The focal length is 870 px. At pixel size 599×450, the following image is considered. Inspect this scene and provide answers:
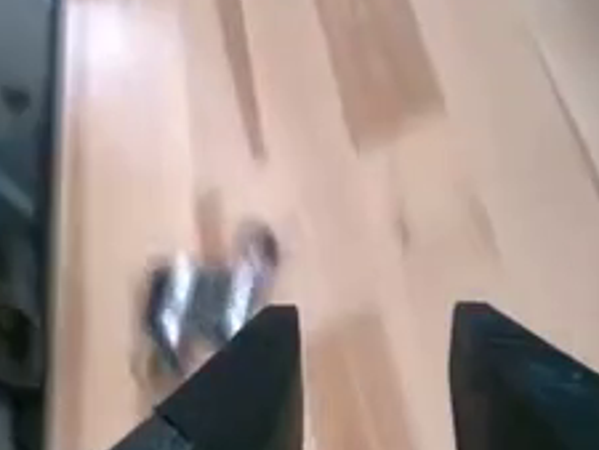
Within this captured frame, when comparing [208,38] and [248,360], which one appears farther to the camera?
[208,38]

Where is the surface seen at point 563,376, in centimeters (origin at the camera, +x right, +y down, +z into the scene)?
(2.6, 1.5, 8.5)

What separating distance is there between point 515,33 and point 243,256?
15.3cm

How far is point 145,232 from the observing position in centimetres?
44.3

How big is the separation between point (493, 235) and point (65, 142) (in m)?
0.302

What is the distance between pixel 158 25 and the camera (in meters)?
0.532

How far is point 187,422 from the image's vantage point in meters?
0.073

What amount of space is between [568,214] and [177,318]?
0.174 meters

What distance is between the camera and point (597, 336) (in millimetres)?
286

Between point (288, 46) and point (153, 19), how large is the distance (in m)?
0.131

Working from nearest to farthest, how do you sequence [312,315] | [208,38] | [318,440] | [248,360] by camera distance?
1. [248,360]
2. [318,440]
3. [312,315]
4. [208,38]

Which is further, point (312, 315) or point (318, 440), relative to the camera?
point (312, 315)

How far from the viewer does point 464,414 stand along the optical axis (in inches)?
3.80

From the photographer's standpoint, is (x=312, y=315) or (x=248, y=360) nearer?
(x=248, y=360)

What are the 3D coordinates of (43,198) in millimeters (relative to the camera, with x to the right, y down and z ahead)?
(-153, -16, 512)

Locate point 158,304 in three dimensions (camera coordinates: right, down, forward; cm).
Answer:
(-6.5, 3.7, 39.8)

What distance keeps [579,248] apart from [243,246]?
6.07 inches

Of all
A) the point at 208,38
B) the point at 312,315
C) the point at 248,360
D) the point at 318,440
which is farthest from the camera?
the point at 208,38

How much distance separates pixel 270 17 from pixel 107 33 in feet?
0.472

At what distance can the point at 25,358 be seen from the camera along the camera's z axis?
0.422m

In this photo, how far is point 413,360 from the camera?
0.320m

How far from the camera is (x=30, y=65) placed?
1.941 ft

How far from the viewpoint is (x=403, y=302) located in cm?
33.5
